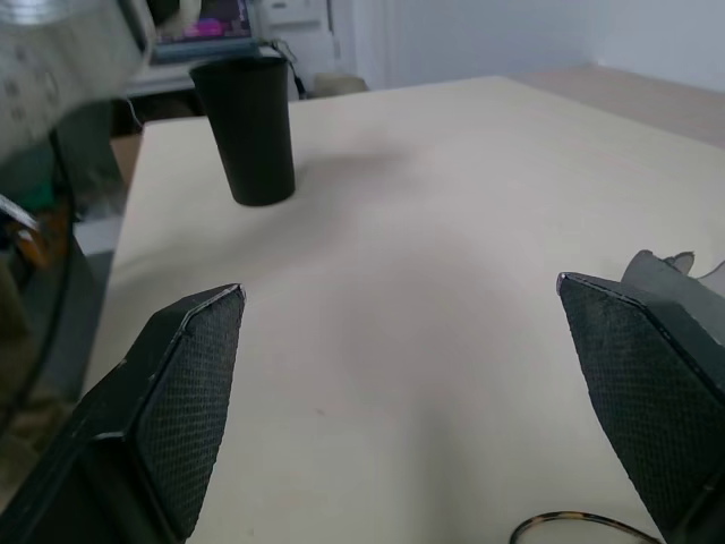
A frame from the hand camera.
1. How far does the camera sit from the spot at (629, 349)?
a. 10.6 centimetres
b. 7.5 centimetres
b
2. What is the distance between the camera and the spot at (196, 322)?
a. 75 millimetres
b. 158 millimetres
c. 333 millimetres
a
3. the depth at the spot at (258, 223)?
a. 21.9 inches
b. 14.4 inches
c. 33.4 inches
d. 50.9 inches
b
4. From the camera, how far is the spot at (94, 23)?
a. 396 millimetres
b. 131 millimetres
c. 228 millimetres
c
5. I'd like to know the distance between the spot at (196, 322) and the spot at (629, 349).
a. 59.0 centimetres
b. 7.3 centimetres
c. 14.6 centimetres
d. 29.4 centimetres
b
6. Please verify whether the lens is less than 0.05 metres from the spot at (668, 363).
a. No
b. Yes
a
